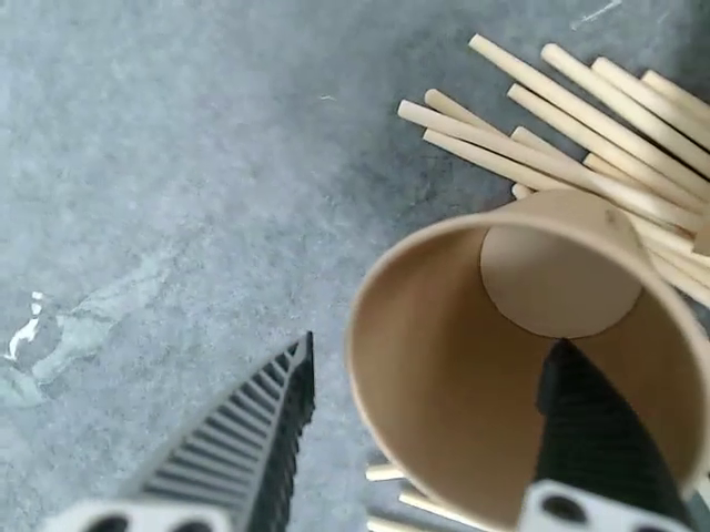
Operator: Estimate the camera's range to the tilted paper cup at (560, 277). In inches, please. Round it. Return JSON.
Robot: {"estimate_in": 7}
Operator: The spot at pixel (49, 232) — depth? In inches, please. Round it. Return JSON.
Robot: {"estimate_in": 9}
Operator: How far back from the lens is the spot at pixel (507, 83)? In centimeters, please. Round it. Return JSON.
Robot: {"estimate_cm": 18}
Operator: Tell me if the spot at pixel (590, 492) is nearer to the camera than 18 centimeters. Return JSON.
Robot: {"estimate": true}
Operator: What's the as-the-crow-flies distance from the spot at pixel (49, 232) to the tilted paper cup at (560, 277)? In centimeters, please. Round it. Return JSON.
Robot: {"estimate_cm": 21}
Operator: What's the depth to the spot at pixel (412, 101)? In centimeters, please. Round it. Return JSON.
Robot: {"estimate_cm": 18}
